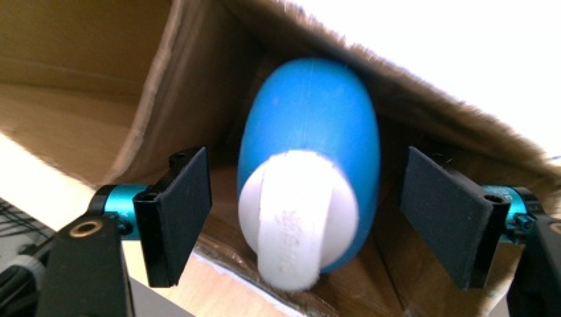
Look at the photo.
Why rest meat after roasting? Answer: Resting lets the juices settle back through the meat so less runs out when it is cut.
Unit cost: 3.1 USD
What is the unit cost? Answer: The unit cost is 3.1 USD.
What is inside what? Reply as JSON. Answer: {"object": "blue container with white top", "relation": "in", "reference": "cardboard box"}
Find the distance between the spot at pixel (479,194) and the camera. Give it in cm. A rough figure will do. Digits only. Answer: 7
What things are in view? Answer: Blue container with white top, cardboard box, gripper fingers, wooden surface
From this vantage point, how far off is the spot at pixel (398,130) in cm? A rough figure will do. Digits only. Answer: 26
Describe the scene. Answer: A wrist camera looks down into an open brown cardboard box. Inside is a blue container with a white top, and two black gripper fingers with teal parts sit on either side of it. A light wooden surface shows at the lower left.
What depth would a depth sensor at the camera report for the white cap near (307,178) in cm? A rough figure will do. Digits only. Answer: 9
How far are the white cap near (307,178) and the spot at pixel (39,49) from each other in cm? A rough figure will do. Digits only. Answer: 20
